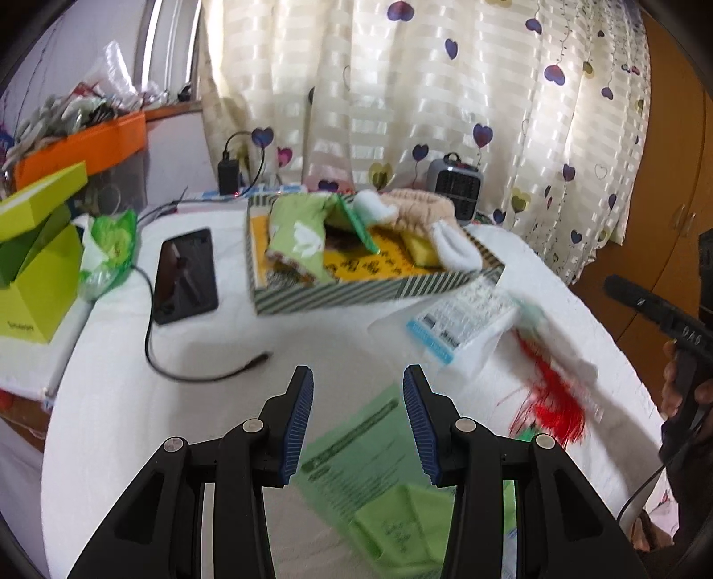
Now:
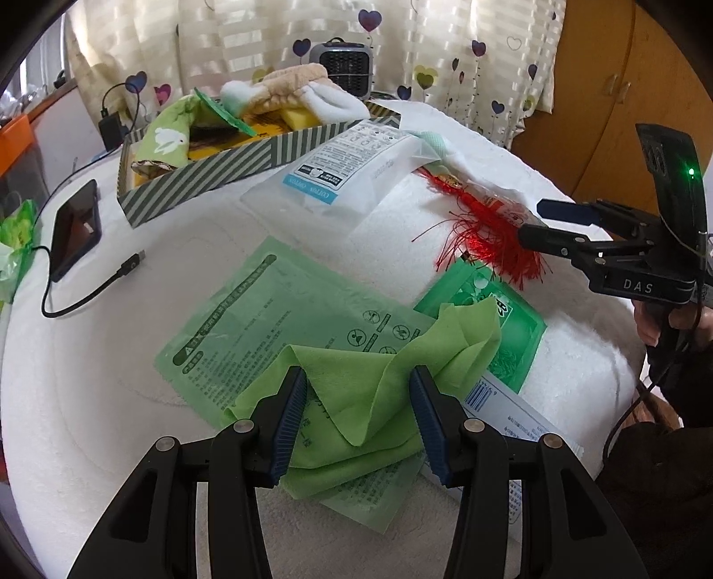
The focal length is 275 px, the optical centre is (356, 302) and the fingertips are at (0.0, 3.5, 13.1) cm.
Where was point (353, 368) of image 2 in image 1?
[447, 505]
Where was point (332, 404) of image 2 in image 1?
[426, 527]
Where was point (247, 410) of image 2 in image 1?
[365, 520]
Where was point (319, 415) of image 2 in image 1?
[415, 532]
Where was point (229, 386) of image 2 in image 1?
[349, 499]
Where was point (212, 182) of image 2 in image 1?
[343, 301]
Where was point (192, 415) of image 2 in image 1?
[313, 513]
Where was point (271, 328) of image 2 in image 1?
[390, 464]
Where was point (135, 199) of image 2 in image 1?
[270, 296]
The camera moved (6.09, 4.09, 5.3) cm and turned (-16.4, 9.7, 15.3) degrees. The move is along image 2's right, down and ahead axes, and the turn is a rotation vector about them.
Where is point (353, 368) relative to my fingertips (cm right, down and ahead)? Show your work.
In image 1: (447, 505)
Lens distortion: too large to triangulate
Estimated depth ~ 12.1 cm
Right of the camera = (x - centre x) * depth / focal length = (353 - 356) * 12.1 / 275 = -0.1 cm
Down from the camera = (y - centre y) * depth / focal length = (368 - 302) * 12.1 / 275 = 2.9 cm
From the fingertips = (right, down, depth) - fingertips = (-0.1, 2.9, 12.1) - (0.0, 3.5, 13.1) = (-0.1, -0.6, -1.0) cm
Between the fingers? yes
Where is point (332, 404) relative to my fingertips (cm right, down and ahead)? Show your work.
In image 1: (426, 527)
Lens distortion: too large to triangulate
Estimated depth ~ 11.3 cm
Right of the camera ~ -1.0 cm
Down from the camera ~ 4.4 cm
From the fingertips = (right, down, depth) - fingertips = (-1.0, 4.4, 11.3) - (0.0, 3.5, 13.1) = (-1.0, 0.9, -1.8) cm
Between the fingers? yes
